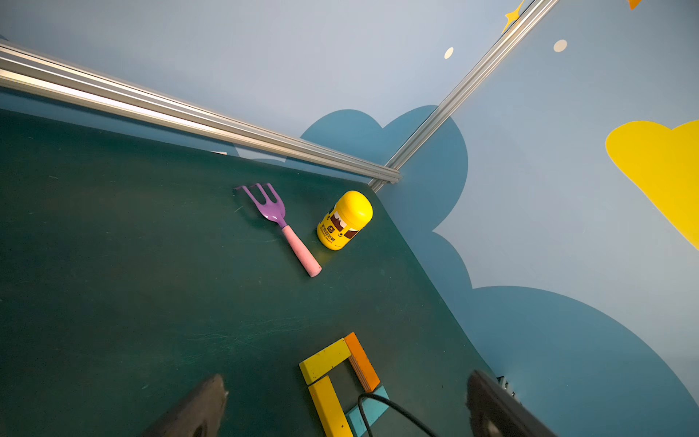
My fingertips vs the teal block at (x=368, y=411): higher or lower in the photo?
higher

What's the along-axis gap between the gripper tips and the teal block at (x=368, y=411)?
approximately 14.6 cm

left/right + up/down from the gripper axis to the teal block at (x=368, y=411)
3.3 cm to the right, 29.0 cm down

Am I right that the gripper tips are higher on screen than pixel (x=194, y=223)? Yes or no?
no

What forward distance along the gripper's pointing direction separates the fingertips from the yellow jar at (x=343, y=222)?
approximately 35.9 cm

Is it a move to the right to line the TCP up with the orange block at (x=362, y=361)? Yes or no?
yes

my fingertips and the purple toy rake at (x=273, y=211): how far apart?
approximately 37.8 cm

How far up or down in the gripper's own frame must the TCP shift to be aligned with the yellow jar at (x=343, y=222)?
10.4 cm down

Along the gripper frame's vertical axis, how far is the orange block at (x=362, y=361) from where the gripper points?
26.2 cm down

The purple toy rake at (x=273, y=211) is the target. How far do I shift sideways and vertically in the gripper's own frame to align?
12.9 cm to the left, 7.8 cm down

